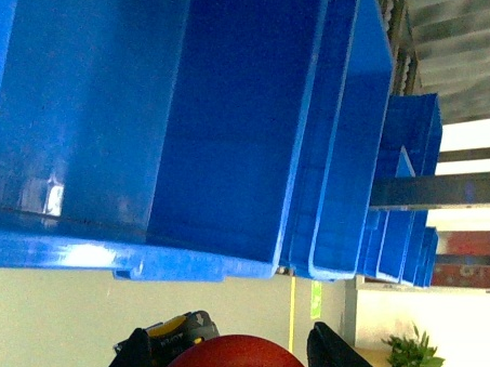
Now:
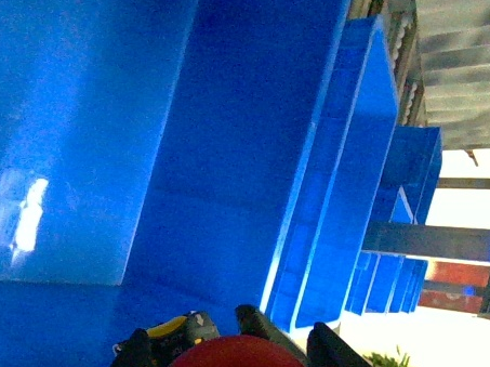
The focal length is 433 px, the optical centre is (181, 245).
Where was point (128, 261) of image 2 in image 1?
[151, 209]
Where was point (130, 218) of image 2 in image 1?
[150, 166]
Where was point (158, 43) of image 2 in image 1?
[164, 5]
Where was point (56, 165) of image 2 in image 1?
[83, 111]
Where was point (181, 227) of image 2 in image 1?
[198, 171]
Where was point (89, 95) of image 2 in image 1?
[107, 49]
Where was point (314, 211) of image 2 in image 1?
[320, 154]
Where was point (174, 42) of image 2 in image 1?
[178, 4]
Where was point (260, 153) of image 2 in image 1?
[265, 92]
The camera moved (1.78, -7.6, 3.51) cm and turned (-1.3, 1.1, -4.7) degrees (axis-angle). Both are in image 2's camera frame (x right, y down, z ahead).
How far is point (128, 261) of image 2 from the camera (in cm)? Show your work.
Same point in image 1: (151, 209)
Lens distortion: small
Corrected for the turn = (151, 209) rotated by (1.3, -1.1, 4.7) degrees = (146, 196)
Shift in y = 196 - 261 = -65 px
Pixels from centre = 196 - 245 = -49 px
Depth = (focal length · move down - pixels from centre · move ahead) / shift = (433 · (-7.6) - (-49) · 3.51) / (-65) = (-3290.8 - (-171.99)) / (-65) = -3118.81 / (-65) = 48.0 cm
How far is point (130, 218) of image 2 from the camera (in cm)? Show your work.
Same point in image 1: (150, 166)
Lens distortion: small
Corrected for the turn = (150, 166) rotated by (1.3, -1.1, 4.7) degrees = (149, 153)
Shift in y = 153 - 218 = -65 px
Pixels from centre = 153 - 245 = -92 px
Depth = (focal length · move down - pixels from centre · move ahead) / shift = (433 · (-7.6) - (-92) · 3.51) / (-65) = (-3290.8 - (-322.92)) / (-65) = -2967.88 / (-65) = 45.7 cm
